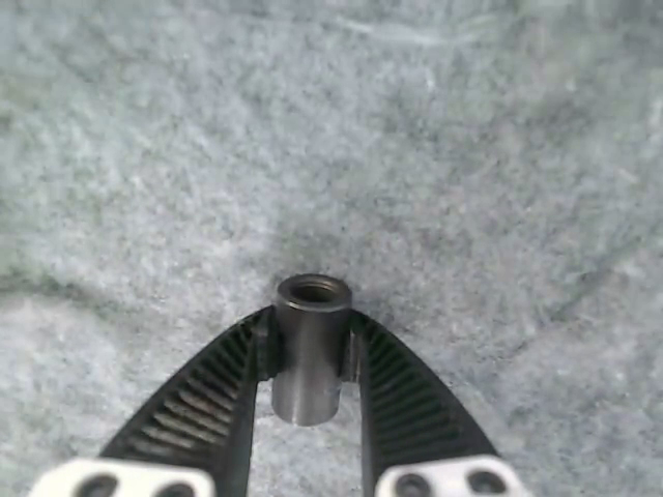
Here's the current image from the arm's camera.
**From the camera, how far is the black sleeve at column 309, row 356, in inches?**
4.3 in

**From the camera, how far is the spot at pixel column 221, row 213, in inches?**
4.3 in

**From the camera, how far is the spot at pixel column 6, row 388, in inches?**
5.1 in

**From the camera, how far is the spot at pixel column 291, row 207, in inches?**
4.3 in

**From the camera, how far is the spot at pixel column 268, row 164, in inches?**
4.1 in

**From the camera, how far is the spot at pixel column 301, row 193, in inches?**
4.2 in

